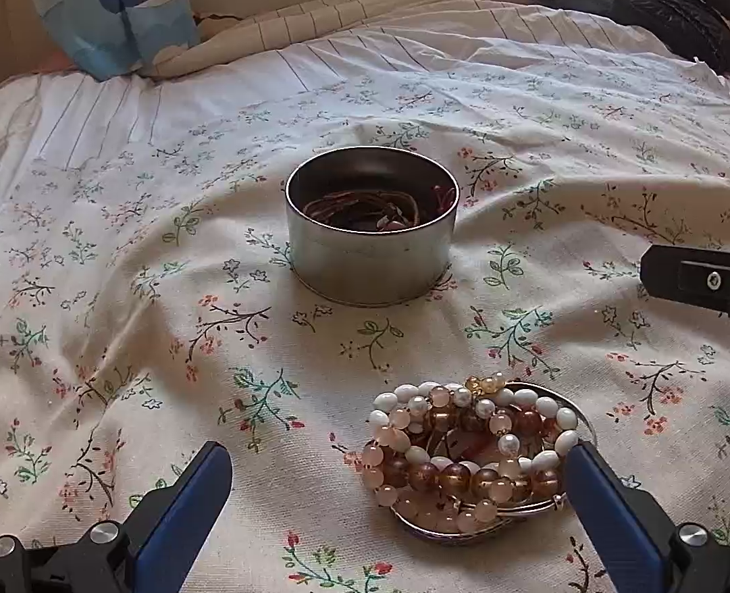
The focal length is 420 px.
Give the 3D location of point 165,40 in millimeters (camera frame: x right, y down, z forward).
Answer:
(-436, -556, 698)

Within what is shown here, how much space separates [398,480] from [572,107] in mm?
399

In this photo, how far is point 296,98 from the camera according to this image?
50.2cm

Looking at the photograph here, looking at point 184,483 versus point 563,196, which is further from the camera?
point 563,196

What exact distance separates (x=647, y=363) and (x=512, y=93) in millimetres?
346

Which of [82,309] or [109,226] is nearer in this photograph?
[82,309]

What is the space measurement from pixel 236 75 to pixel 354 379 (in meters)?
0.673

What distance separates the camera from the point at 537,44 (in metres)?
0.601

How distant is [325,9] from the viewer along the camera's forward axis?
2.405 feet

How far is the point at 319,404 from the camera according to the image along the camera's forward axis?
7.03 inches

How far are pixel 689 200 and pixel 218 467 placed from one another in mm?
319

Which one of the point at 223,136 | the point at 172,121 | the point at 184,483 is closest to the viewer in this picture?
the point at 184,483

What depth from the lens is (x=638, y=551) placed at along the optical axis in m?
0.057

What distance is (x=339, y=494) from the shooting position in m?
0.145

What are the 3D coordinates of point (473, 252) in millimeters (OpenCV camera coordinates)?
(67, -28, 252)

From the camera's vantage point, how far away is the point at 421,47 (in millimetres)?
613

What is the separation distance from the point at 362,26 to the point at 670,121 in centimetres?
63.3

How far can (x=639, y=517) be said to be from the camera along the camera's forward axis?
0.064 meters

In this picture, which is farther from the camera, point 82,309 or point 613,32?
point 613,32

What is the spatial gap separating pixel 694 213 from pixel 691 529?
0.266 meters

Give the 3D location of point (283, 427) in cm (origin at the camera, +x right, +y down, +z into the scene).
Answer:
(-3.4, 5.3, 16.2)

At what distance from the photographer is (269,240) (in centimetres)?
26.8

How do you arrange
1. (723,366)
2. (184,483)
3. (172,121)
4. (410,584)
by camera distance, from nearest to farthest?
(184,483), (410,584), (723,366), (172,121)
